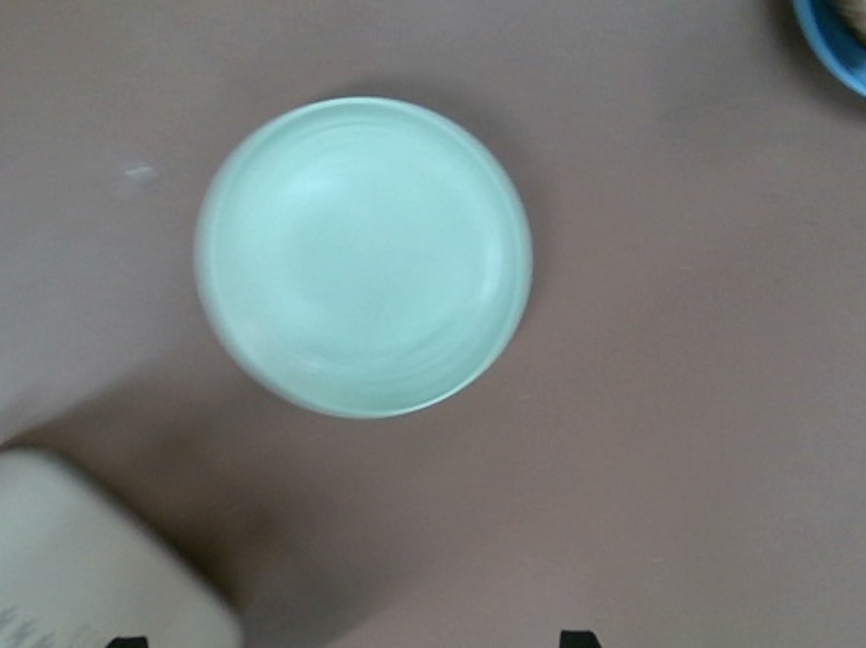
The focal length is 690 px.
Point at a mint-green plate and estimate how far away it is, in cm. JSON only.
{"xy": [364, 248], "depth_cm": 43.5}
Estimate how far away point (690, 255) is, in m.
0.443
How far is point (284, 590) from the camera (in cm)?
55.9
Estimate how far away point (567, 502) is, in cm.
52.2
